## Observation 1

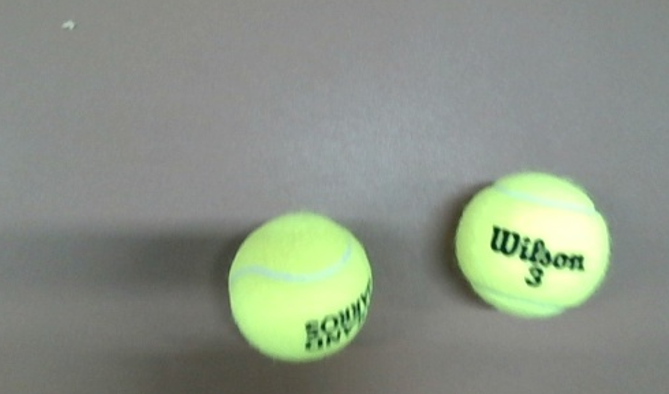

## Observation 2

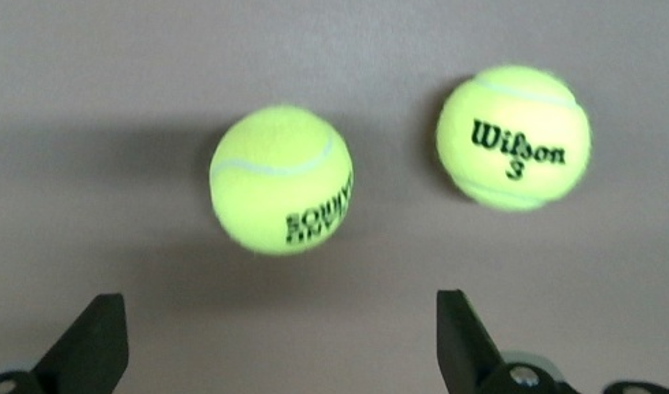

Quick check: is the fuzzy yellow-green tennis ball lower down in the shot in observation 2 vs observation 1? no
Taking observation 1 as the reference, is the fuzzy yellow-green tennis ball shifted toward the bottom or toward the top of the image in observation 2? toward the top
